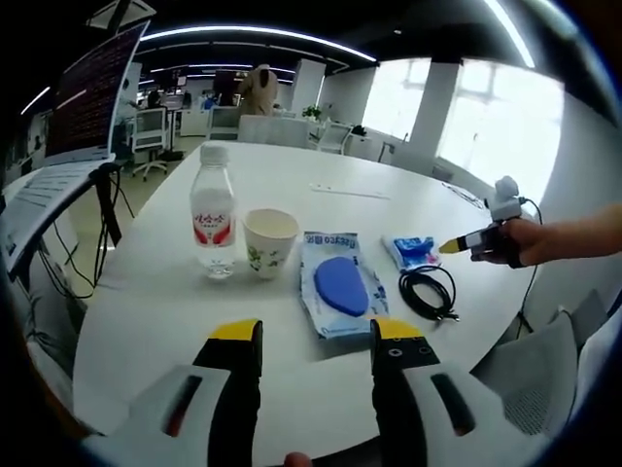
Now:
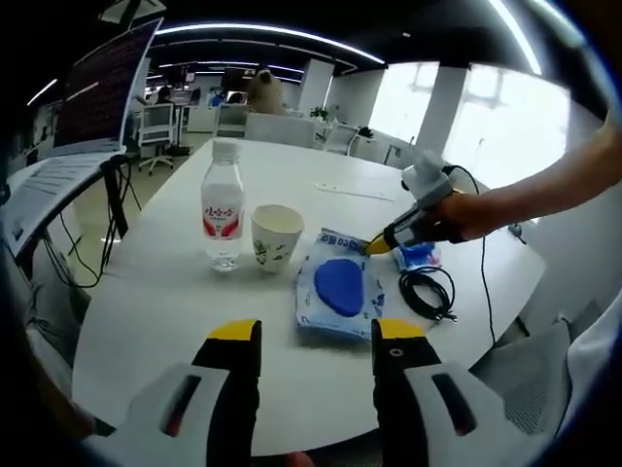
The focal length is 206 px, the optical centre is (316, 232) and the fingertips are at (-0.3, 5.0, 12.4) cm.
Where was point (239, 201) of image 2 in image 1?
[229, 207]
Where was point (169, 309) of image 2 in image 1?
[165, 319]
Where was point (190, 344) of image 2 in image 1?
[188, 353]
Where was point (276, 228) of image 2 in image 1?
[269, 233]
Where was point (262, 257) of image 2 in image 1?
[257, 263]
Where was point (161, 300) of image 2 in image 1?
[157, 310]
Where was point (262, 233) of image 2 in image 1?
[255, 239]
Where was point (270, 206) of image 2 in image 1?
[263, 210]
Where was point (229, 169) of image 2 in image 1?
[218, 174]
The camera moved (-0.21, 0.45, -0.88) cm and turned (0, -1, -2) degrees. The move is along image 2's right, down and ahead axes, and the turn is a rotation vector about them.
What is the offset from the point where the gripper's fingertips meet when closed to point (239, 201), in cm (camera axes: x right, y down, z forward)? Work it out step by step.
Match in image 1: (229, 207)
Lens distortion: small
With the camera's turn undone = (229, 207) rotated by (0, 1, 2) degrees = (234, 204)
Parallax in x = 234 − 239 = -5 px, too small to triangulate
Depth by eye ≈ 22.3 cm
Right of the camera ≈ -8.9 cm
Down from the camera ≈ -3.5 cm
Offset = (right, down, depth) − fingertips = (-8.9, -3.5, 22.3) − (-0.3, 5.0, 12.4) = (-8.6, -8.5, 9.9) cm
Would closing now pinch that exact spot? no
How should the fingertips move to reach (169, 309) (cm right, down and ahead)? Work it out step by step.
Match in image 1: (165, 319)
Lens distortion: too large to triangulate
Depth by eye ≈ 19.1 cm
Right of the camera ≈ -18.1 cm
Down from the camera ≈ 9.5 cm
Offset = (right, down, depth) − fingertips = (-18.1, 9.5, 19.1) − (-0.3, 5.0, 12.4) = (-17.8, 4.5, 6.7) cm
Would closing now pinch that exact spot? no
